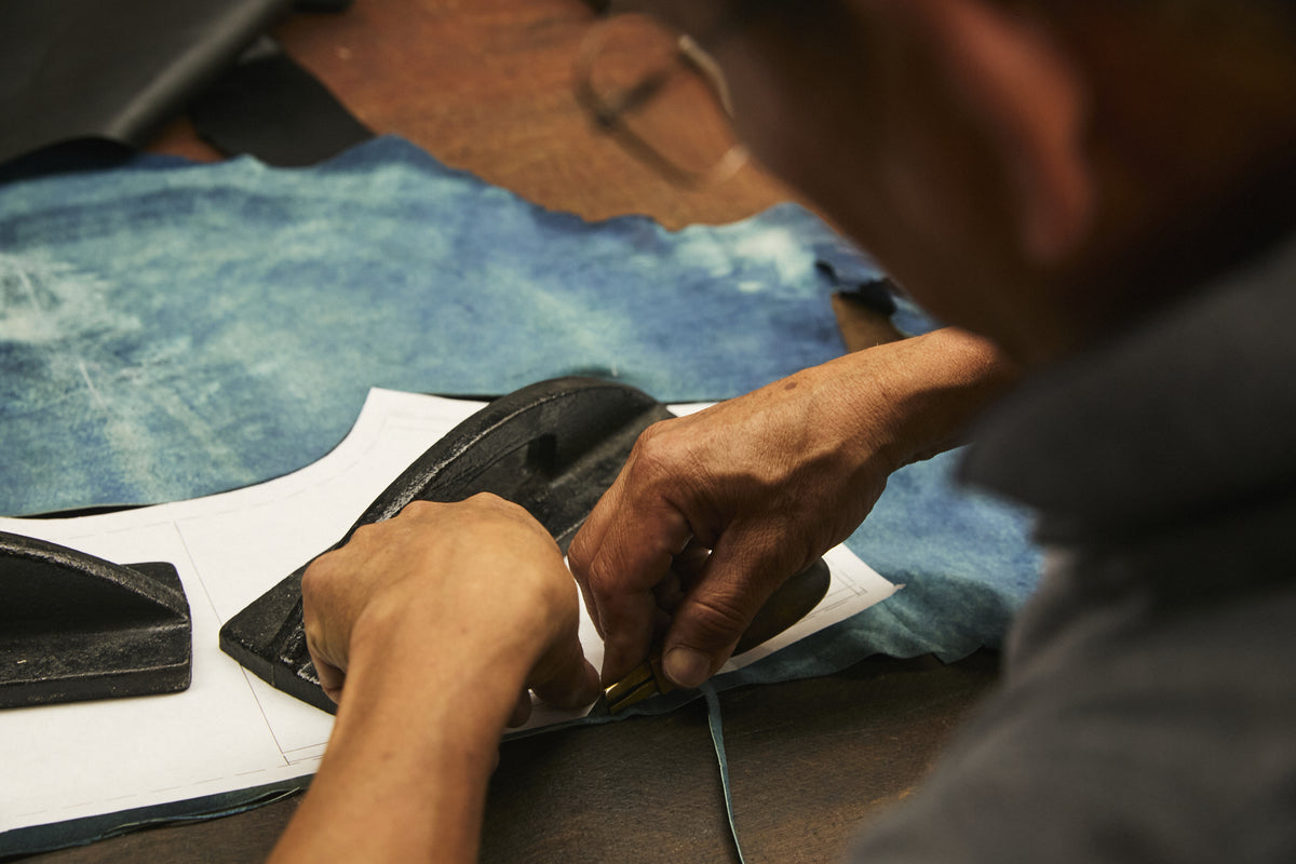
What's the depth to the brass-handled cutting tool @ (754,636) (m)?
0.563m
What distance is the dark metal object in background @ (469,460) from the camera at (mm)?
574mm
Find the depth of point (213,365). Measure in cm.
70.4cm
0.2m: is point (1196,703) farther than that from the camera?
yes
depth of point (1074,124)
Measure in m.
0.333m
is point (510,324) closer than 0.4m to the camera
no
